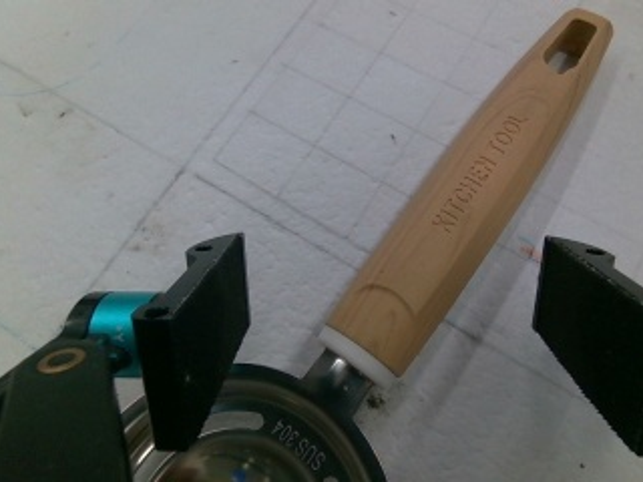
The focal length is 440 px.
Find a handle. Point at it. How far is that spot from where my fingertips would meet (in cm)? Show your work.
Where the fingertips would meet: at (387, 270), depth ≈ 11.4 cm
Handle: at (467, 205), depth ≈ 10.2 cm
Forward = object depth - fingertip depth = 10.2 - 11.4 = -1.2 cm
Right of the fingertips ≈ 1.8 cm
Down from the fingertips ≈ -1.6 cm
Total distance = √(forward² + right² + down²) = √((-1.2)² + 1.8² + (-1.6)²) = 2.7 cm
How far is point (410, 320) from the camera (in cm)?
9.5
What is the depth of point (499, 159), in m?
0.106
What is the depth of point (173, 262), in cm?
12.1
